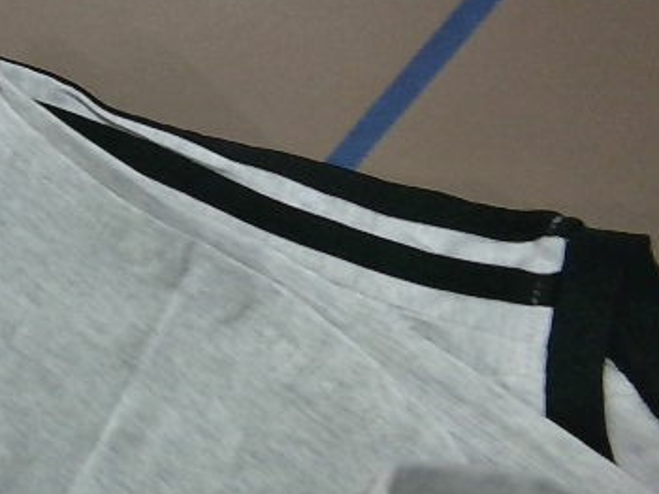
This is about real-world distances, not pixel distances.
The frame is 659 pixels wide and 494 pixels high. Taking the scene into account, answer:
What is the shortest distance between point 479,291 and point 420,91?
0.070m

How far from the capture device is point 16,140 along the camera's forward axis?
302 mm

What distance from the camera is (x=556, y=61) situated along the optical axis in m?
0.299

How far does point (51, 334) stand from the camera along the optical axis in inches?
11.73

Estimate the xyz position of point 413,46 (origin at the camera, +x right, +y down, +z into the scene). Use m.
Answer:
(0.028, -0.069, 0.302)

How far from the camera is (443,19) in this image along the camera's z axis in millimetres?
302

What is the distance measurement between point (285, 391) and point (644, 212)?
130mm

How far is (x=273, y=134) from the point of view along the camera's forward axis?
303 mm

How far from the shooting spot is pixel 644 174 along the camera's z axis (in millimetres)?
295

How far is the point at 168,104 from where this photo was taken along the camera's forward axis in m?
0.306

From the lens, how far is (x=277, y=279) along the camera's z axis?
0.294 metres

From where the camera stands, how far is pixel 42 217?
0.299 m

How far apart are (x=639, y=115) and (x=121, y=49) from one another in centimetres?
17.9

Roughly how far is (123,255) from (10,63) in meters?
0.085

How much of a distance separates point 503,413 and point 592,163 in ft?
0.284

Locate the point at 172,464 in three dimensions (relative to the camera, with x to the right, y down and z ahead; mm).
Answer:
(-53, 73, 293)

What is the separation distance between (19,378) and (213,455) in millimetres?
74

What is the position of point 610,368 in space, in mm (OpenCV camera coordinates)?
(88, 38, 290)
